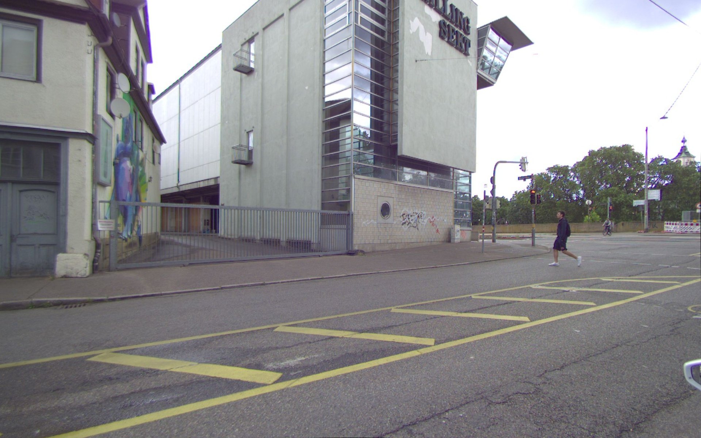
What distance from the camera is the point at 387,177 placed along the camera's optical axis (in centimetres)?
1951

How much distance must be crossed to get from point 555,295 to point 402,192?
13.7 m

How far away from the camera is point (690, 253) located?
13916 millimetres

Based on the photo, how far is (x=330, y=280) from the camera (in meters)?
9.31

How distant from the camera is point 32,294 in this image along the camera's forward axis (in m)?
7.06

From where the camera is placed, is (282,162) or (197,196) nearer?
(282,162)

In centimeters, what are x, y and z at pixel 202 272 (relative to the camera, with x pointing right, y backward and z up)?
(-433, -1033, -140)

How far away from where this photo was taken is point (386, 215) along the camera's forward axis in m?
19.6

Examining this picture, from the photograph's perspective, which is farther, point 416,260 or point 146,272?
point 416,260

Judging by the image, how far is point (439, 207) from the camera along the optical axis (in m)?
23.2

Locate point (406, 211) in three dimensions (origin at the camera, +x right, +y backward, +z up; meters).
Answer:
(3.07, -20.79, 0.58)

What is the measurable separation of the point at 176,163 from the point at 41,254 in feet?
104

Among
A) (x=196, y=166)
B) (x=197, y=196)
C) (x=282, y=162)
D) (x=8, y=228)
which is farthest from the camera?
(x=197, y=196)

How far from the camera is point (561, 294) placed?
23.4ft

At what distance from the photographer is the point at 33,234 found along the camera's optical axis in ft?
30.3

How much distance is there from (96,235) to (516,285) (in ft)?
36.7

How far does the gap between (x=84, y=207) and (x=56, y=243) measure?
3.56 ft

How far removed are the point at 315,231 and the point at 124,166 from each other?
8.94 meters

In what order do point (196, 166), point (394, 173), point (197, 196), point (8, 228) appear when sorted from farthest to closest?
point (197, 196) → point (196, 166) → point (394, 173) → point (8, 228)

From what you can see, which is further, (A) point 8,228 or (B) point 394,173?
(B) point 394,173

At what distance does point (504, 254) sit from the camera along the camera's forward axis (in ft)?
51.9

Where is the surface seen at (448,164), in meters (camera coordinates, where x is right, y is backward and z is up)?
(5.89, -22.28, 3.38)

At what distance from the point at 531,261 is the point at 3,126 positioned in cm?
1593
